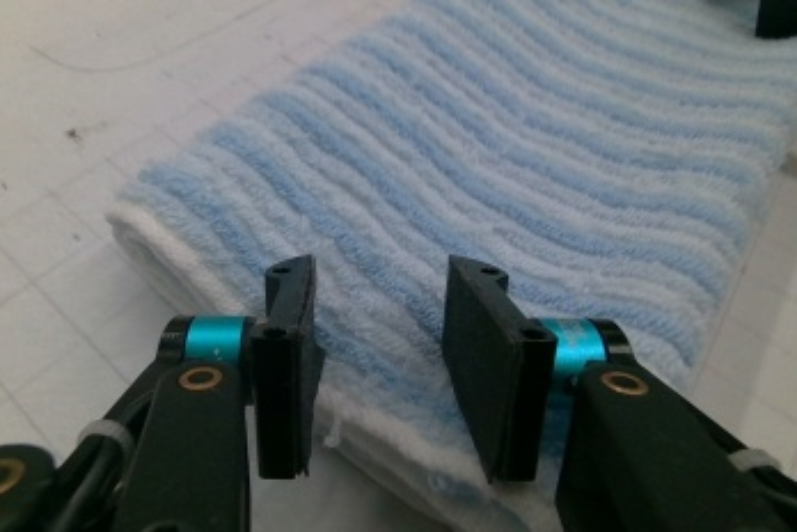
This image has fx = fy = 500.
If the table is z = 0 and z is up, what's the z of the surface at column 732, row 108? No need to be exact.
It's 17 millimeters up.
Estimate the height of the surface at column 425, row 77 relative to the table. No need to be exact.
It's 17 millimeters up.
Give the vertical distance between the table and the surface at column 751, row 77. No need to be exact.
Its height is 18 millimeters.
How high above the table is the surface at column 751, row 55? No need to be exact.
It's 18 millimeters up.
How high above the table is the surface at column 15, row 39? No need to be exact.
Its height is 0 millimeters.
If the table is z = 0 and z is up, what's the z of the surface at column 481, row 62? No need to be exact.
It's 17 millimeters up.
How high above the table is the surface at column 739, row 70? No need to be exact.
It's 18 millimeters up.
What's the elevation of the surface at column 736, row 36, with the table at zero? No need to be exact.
Its height is 18 millimeters.
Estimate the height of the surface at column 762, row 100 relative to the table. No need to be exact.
It's 20 millimeters up.
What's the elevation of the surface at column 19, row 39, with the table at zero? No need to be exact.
It's 0 millimeters up.
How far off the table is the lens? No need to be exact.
The camera is at 112 millimeters.
